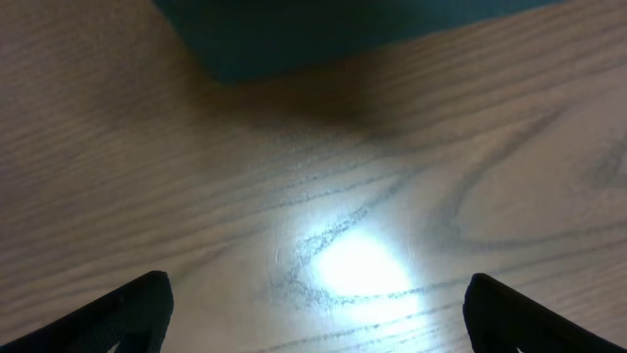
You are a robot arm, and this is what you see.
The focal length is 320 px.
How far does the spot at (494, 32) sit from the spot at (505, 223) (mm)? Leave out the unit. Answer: 104
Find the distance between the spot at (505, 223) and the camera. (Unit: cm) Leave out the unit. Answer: 18.3
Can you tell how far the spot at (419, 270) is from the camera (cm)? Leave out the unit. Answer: 18.7
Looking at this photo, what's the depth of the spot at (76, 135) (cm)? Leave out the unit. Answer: 16.6
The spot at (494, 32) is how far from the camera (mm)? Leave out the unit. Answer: 161
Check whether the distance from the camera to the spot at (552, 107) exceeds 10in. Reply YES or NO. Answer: NO
